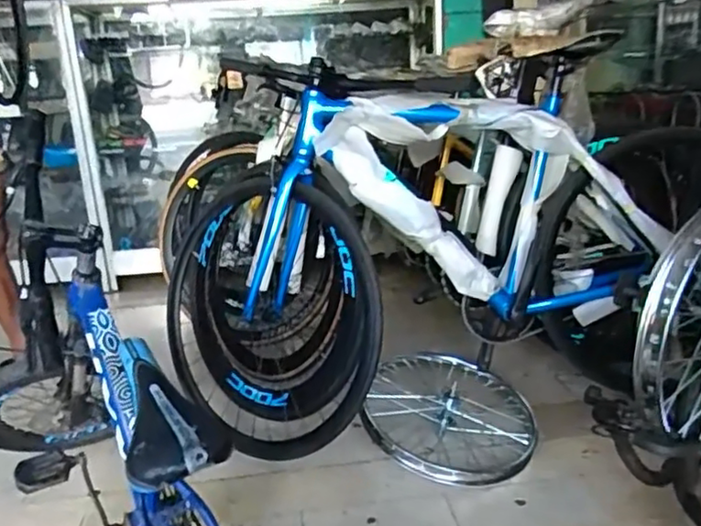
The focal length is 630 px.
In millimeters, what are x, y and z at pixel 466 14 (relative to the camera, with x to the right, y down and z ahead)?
(466, -996, 2516)

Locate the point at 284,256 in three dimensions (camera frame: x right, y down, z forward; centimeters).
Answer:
(-16.2, -1.7, 154.8)

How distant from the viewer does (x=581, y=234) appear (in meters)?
1.76

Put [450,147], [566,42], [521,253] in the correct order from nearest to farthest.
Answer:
[566,42] → [521,253] → [450,147]

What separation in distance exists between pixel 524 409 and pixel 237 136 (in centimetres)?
139.7

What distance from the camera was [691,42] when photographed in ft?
7.05

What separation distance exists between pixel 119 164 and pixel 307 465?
1808 mm

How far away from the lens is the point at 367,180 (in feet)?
4.59

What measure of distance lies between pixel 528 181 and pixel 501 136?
8.09 inches

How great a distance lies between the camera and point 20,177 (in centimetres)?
110.0

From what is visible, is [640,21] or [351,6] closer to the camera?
[640,21]

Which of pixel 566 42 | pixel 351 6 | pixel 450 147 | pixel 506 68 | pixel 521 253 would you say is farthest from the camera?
pixel 351 6

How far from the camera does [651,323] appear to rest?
822 millimetres

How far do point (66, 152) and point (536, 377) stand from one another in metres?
2.00

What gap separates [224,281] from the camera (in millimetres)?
2431

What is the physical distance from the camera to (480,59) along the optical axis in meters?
1.75

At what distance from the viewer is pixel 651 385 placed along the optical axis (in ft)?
2.72

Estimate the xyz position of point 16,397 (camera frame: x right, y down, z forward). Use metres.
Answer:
(-0.719, 0.290, 1.356)

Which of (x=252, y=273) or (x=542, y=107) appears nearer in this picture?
(x=542, y=107)

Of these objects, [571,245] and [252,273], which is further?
[571,245]

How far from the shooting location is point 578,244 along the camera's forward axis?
5.758ft

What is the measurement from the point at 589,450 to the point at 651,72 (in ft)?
5.16

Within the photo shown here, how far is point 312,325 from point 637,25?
5.091 feet
